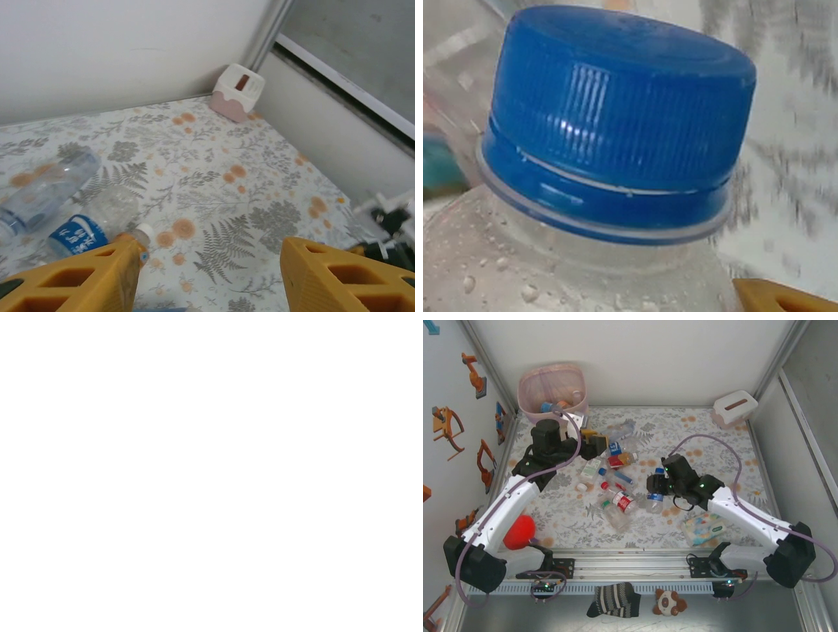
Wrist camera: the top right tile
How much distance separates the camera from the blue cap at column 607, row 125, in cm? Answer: 6.2 cm
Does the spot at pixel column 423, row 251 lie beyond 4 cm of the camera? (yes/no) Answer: yes
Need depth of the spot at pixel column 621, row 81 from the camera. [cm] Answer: 6.1 cm
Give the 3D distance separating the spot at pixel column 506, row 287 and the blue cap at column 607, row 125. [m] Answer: 0.023 m
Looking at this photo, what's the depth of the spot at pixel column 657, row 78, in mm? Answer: 62 mm
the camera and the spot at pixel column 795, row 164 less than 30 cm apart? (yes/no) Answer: yes
